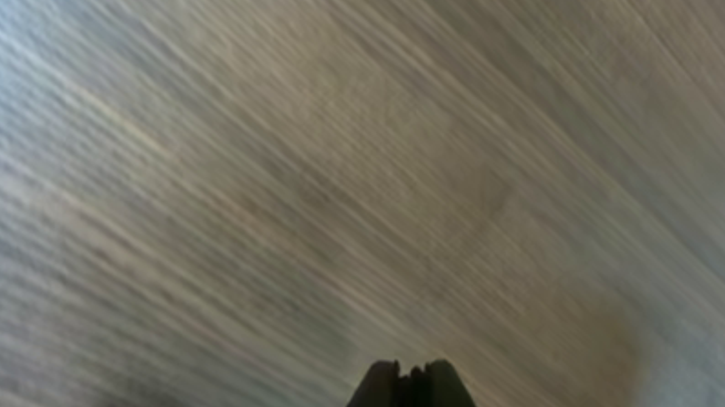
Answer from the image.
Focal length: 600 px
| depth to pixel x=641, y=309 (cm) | 24.9 |
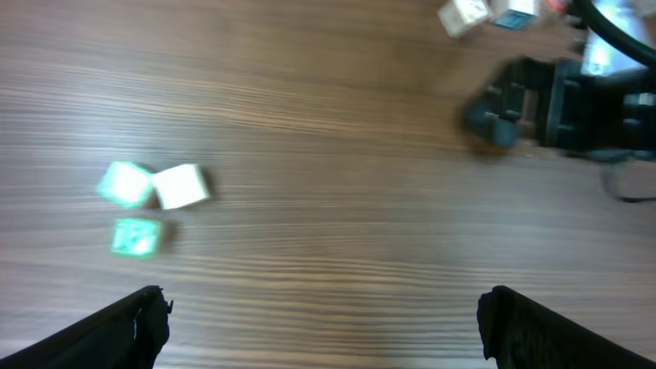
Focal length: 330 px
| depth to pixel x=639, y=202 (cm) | 38.9 |
